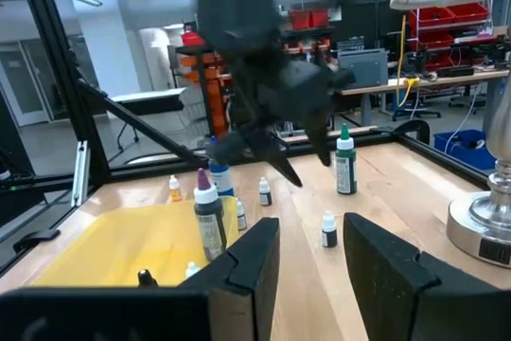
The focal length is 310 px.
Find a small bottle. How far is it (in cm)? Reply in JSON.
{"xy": [208, 203], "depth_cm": 35.2}
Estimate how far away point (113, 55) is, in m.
4.10
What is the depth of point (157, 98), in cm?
353.9
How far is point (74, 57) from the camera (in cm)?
64.3
